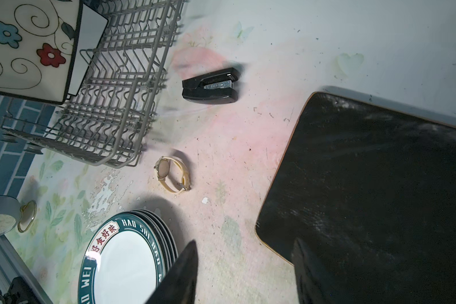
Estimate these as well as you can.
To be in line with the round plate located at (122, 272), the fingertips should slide 0.193m to the left.
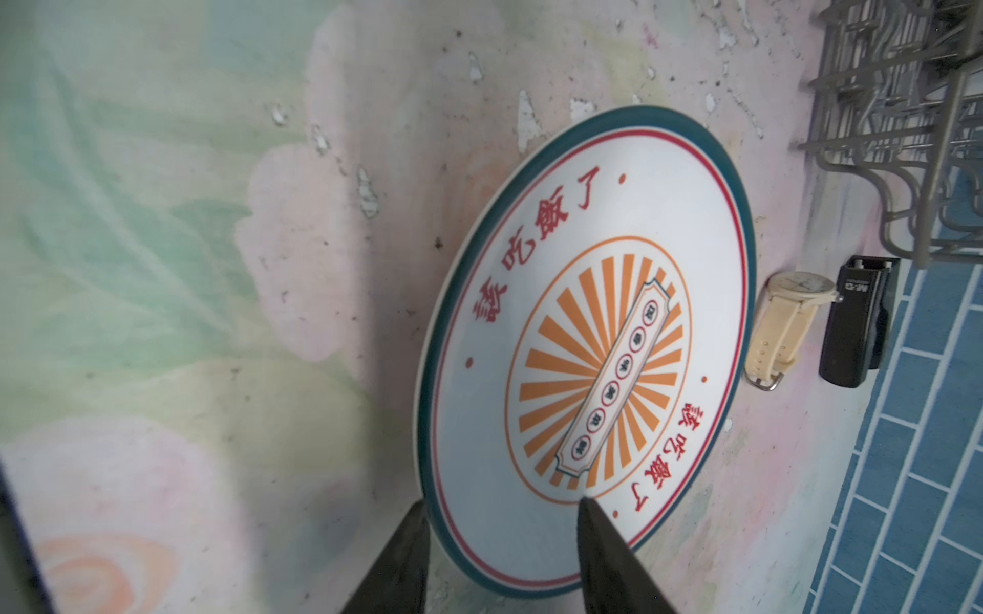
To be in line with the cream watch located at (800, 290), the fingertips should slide 0.186m to the right.
